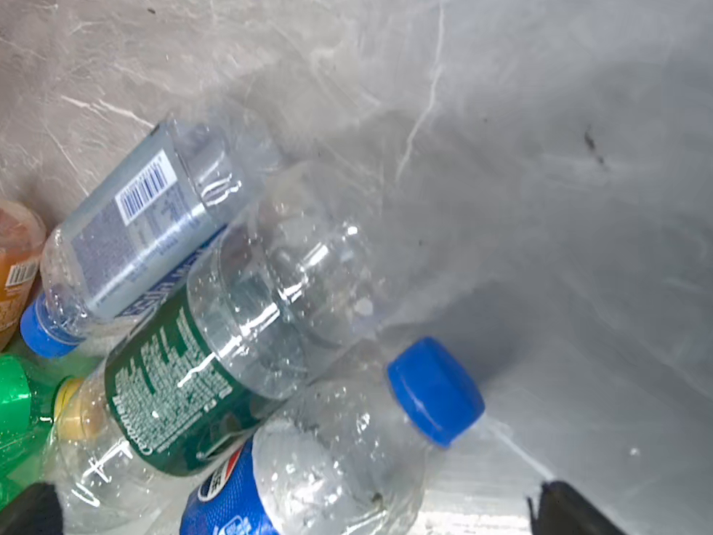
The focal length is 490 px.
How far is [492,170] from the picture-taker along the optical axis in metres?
0.199

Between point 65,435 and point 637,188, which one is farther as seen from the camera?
point 65,435

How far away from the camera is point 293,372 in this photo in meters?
0.177

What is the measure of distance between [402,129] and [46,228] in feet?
0.807

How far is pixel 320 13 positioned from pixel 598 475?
0.695 feet

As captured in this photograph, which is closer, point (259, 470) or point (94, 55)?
point (259, 470)

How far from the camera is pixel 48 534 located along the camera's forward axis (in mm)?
88

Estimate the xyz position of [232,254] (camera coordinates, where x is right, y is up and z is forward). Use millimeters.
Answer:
(-45, 5, 171)

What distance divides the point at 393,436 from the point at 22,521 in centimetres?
11.1

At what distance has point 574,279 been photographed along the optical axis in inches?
7.37

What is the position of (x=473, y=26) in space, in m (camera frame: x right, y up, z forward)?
(0.047, 0.094, 0.203)

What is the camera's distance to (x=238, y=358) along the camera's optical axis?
0.172 meters

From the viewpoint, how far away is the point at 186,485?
0.225 meters

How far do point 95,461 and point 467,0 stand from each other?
23.9 cm

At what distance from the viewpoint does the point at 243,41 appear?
24.8 cm

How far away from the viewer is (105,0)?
292mm

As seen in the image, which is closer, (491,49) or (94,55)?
(491,49)
